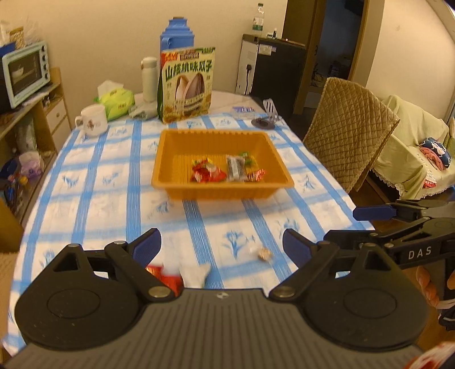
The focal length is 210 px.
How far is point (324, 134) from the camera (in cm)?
98.9
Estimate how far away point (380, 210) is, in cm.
19.2
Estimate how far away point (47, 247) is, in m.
0.291
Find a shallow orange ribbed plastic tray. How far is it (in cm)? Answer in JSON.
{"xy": [179, 146], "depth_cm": 53.1}
